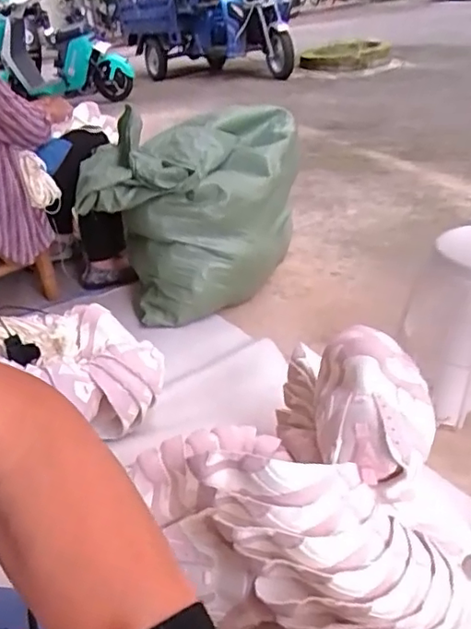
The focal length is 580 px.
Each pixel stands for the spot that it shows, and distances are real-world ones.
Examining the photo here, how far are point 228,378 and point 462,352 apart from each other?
1.509ft

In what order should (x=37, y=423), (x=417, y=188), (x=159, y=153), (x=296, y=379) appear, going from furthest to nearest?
(x=417, y=188) > (x=159, y=153) > (x=296, y=379) > (x=37, y=423)

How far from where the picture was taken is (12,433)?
25.1 cm

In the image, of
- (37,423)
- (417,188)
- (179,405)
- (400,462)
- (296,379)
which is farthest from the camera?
(417,188)

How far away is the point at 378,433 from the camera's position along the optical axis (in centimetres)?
76.7

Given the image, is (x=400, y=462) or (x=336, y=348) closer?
(x=400, y=462)

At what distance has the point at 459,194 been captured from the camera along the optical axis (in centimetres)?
238.3

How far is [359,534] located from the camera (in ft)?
2.159

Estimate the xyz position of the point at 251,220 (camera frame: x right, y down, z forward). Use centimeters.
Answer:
(3.2, -23.0, 146.4)

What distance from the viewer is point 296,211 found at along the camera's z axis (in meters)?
2.328

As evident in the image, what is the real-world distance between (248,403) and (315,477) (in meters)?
0.484

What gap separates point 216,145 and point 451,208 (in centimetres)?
115.0

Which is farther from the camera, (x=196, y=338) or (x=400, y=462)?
(x=196, y=338)

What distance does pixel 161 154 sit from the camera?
1.415m

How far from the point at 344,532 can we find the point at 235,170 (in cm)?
106.2

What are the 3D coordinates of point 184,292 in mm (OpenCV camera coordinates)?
(-134, -54, 1464)

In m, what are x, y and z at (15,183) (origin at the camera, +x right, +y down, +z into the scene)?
(-0.568, -0.335, 1.436)

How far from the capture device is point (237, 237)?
1.471 meters

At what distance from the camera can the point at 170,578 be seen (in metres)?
0.254

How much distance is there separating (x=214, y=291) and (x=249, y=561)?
0.866 m

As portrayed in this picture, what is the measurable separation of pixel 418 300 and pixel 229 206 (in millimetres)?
485

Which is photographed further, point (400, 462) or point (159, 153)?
point (159, 153)

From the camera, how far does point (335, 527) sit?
25.91 inches
